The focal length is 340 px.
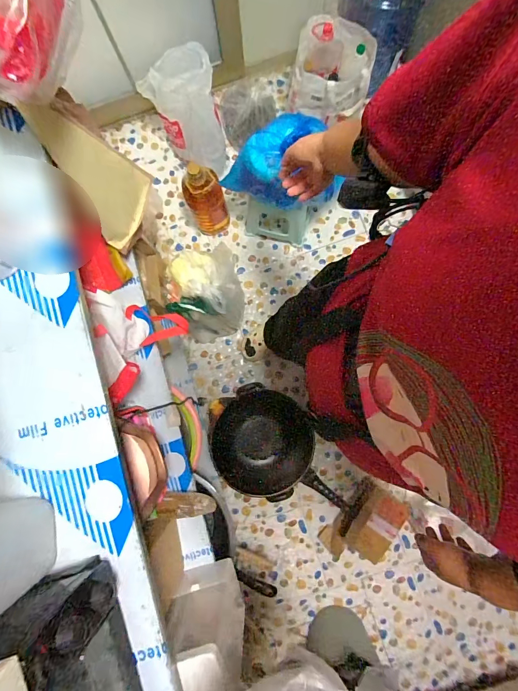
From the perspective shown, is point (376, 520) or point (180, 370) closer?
point (376, 520)

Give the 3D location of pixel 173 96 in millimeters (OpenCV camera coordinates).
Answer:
(-286, -830, 1138)

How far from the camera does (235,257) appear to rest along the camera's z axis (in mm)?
1351

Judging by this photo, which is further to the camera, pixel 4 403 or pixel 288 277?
pixel 288 277

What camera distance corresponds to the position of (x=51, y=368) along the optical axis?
58.0 cm

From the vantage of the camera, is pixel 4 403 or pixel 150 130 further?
pixel 150 130

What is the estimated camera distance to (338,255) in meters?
1.328

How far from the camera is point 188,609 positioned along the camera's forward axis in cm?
79.8

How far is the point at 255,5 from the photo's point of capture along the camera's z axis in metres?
1.375

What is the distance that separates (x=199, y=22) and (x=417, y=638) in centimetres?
237.1

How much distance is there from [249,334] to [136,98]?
1.016 m

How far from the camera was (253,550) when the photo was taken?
120.3 cm

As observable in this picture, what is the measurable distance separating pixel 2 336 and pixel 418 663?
153.8 cm

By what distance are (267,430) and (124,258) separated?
67.9cm

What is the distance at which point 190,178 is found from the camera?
1076 mm

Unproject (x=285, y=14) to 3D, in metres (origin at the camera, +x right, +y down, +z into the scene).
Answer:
(0.111, -1.398, 1.443)

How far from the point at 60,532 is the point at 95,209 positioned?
705 mm

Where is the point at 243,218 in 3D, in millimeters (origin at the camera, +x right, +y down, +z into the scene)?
(-62, -519, 1395)

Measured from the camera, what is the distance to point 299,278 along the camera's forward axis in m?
1.336

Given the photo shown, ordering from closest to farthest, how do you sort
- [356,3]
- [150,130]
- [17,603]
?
[17,603], [356,3], [150,130]

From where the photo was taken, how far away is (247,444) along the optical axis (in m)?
1.106

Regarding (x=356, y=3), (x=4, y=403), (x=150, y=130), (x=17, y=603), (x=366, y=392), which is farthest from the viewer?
(x=150, y=130)

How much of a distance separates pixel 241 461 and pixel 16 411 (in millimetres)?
682
